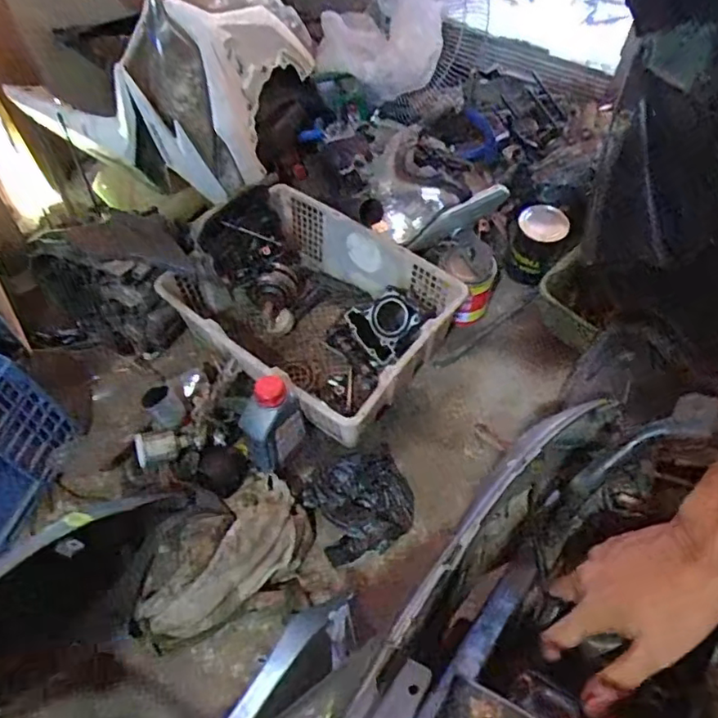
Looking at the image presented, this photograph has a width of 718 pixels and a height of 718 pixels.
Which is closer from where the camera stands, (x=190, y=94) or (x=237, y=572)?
(x=237, y=572)

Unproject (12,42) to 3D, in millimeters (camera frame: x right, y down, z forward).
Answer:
(-689, -631, 1153)

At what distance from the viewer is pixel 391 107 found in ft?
4.391

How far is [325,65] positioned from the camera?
4.141 ft

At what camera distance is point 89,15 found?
138.6 cm

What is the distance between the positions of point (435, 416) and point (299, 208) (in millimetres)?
514

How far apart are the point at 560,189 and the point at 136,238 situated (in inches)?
32.23

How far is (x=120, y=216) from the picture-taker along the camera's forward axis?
1.063 metres

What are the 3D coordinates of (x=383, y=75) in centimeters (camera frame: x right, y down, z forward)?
(5.5, -62.8, 128.4)

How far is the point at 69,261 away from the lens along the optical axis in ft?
3.421

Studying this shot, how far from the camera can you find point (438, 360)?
3.714 feet

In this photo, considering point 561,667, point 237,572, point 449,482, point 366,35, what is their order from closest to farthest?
point 561,667 < point 237,572 < point 449,482 < point 366,35

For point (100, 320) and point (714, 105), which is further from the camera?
point (100, 320)

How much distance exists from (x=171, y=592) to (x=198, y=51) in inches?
34.72

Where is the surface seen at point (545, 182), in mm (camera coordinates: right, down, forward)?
(377, -355, 1167)

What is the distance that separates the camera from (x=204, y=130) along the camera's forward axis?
108.3cm

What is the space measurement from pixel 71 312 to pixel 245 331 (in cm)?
33.4

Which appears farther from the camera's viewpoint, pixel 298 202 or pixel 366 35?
pixel 366 35

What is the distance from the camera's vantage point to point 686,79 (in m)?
0.701

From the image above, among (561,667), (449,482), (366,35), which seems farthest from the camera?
(366,35)

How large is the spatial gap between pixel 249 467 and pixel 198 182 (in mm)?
576

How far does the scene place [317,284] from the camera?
4.145 feet

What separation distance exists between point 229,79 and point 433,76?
0.494m
